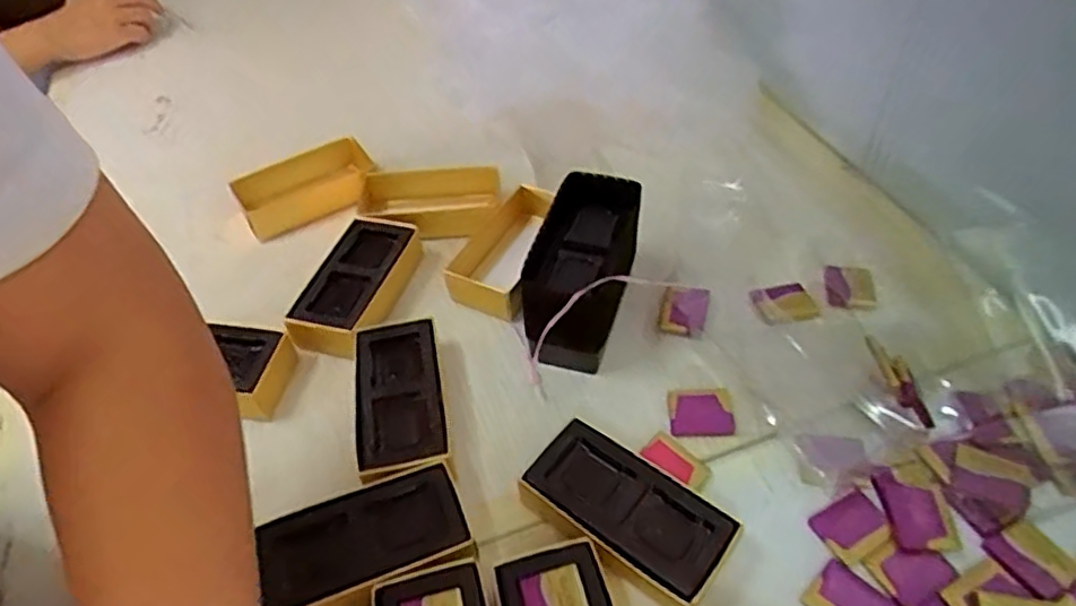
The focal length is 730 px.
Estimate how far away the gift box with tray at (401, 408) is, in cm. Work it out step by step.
Opposite edges: (385, 326), (403, 468)
True size: about 9.2 cm
Size in pixels = sqrt((403 - 385)^2 + (468 - 326)^2) = 143 px
Distance from the camera = focal length * true size / size in pixels = 730 * 9.2 / 143 = 47.0 cm
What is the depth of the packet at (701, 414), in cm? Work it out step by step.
Opposite edges: (669, 414), (733, 414)
True size: about 4.1 cm
Size in pixels = 733 - 669 = 64 px
Distance from the camera = focal length * true size / size in pixels = 730 * 4.1 / 64 = 46.8 cm
